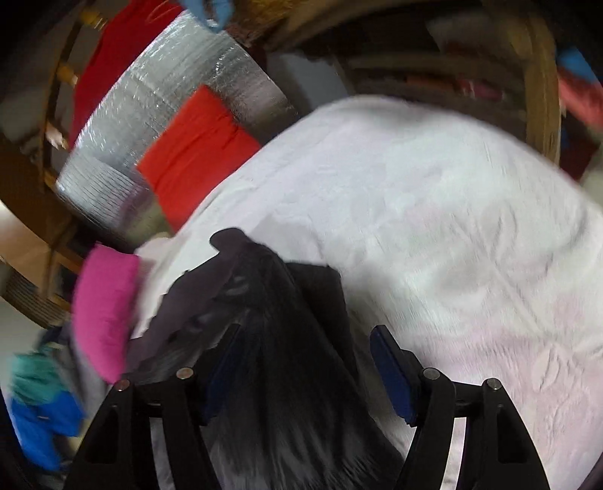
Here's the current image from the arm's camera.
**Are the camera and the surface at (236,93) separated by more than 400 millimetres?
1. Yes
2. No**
1

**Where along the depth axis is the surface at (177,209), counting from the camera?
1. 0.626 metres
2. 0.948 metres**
1

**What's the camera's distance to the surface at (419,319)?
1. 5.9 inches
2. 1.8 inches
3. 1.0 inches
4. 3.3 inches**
1

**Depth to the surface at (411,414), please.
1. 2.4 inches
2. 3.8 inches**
1

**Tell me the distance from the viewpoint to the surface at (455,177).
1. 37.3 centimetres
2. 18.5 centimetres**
2

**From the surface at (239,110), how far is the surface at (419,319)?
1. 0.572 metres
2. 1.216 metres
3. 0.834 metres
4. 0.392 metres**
3

